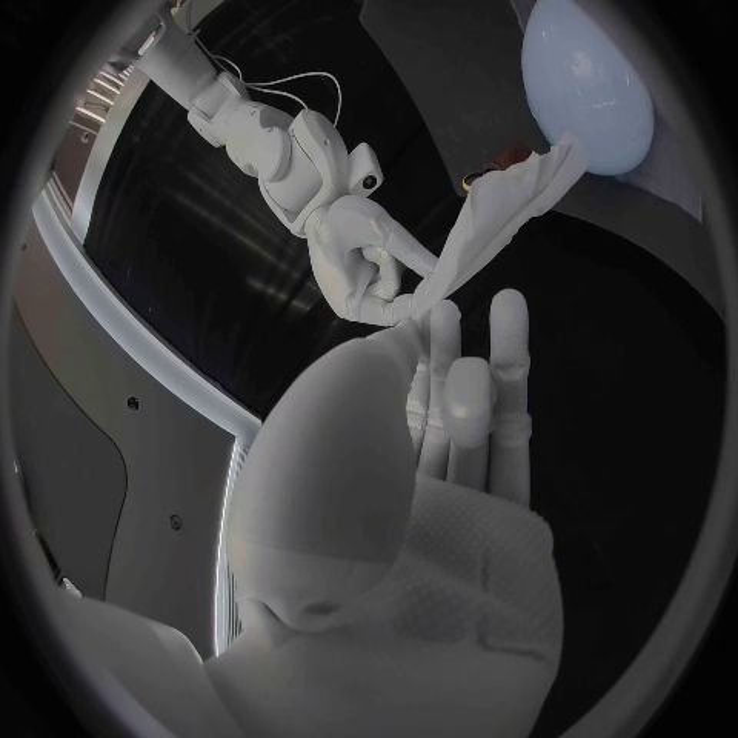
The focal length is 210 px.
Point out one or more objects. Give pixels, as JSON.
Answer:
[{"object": "mask", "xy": [508, 216]}, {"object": "balloon", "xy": [591, 79]}]

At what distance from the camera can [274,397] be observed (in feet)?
4.624

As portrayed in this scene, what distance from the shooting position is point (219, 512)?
89.9 cm

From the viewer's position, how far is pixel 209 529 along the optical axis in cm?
80.8

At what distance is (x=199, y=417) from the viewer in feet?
3.400

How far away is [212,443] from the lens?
3.444 ft

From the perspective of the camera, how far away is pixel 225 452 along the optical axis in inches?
43.15

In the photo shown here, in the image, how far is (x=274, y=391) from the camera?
1.394 meters
